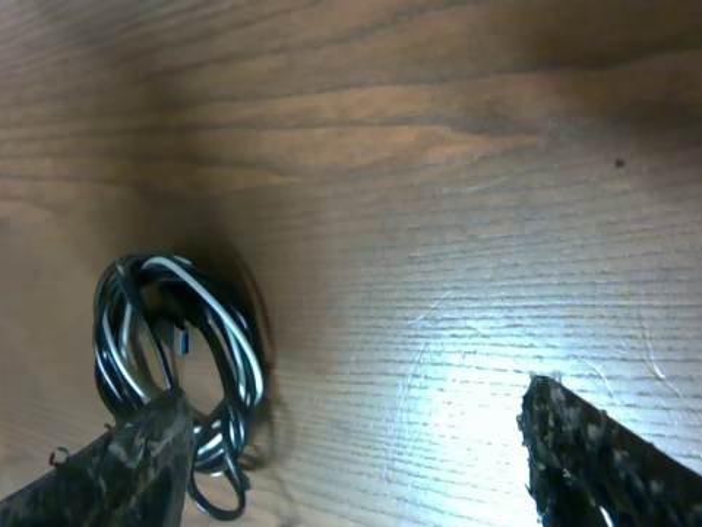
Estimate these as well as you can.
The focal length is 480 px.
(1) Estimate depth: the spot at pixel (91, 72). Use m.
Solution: 0.258 meters.
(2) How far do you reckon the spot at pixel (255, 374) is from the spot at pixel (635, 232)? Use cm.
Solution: 16.7 centimeters.
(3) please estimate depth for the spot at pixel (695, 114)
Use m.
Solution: 0.140 meters.
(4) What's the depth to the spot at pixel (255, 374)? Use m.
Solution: 0.225 meters.
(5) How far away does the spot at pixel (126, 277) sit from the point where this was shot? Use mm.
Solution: 236 millimeters.
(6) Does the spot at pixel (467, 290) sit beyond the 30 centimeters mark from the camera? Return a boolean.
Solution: False
